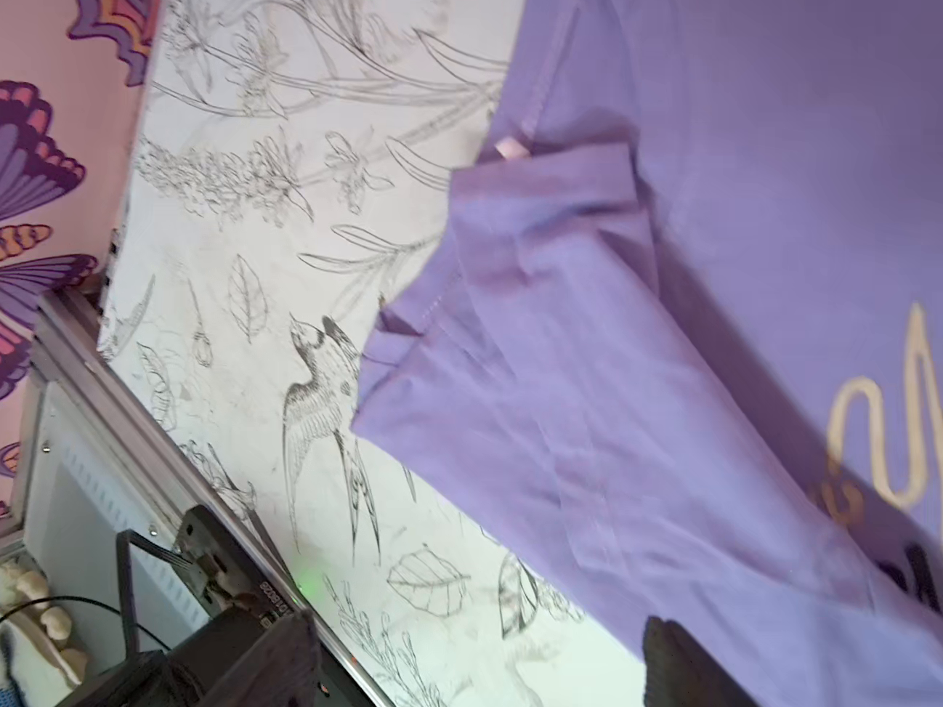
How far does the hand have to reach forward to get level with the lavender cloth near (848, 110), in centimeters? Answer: ~11 cm.
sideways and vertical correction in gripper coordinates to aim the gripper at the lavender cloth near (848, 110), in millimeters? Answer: Right by 119 mm / up by 87 mm.
